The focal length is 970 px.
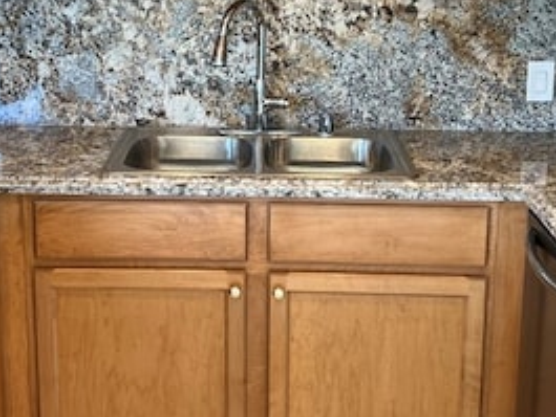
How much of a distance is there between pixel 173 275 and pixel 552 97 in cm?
127

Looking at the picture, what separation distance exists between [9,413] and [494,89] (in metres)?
1.67

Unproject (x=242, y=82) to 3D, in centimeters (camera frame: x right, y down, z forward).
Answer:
(-11, -38, 292)

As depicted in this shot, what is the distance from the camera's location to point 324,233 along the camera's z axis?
2.50m

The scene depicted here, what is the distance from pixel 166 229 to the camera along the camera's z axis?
2485mm

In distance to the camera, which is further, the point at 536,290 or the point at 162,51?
the point at 162,51

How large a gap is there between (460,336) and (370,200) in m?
0.44

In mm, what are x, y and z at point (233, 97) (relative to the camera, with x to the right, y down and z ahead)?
(-135, -340, 2929)

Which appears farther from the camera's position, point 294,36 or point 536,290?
point 294,36

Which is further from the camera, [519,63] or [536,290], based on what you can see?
[519,63]

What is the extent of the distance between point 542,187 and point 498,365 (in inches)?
19.4

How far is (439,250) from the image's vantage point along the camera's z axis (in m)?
2.50

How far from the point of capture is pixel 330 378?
2.61m

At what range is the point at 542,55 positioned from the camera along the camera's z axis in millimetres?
2887

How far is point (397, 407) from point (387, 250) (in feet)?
1.43

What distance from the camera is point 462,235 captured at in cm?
248

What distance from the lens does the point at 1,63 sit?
2893 millimetres

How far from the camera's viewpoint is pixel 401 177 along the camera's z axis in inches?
97.3

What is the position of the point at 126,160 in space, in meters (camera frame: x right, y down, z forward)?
(-0.42, -0.14, 2.68)

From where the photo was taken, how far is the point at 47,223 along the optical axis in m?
2.47

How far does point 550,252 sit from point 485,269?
27 centimetres
